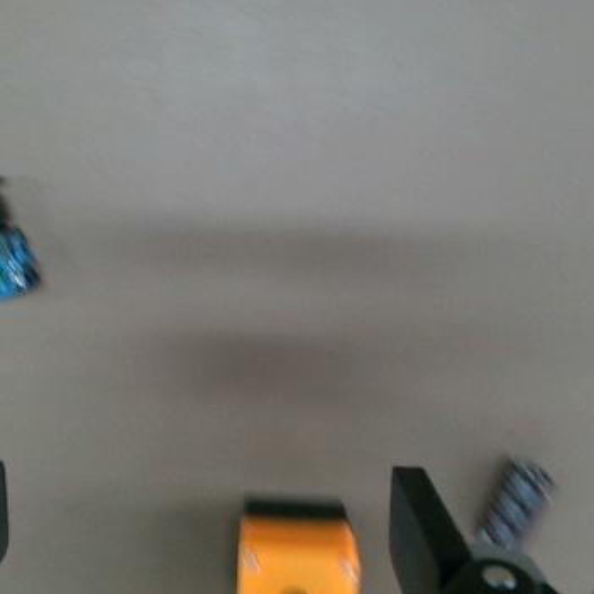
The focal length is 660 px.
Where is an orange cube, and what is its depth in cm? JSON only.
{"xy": [297, 572], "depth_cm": 40.6}
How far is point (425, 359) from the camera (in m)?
0.447
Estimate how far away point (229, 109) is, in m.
0.425
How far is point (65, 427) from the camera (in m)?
0.462
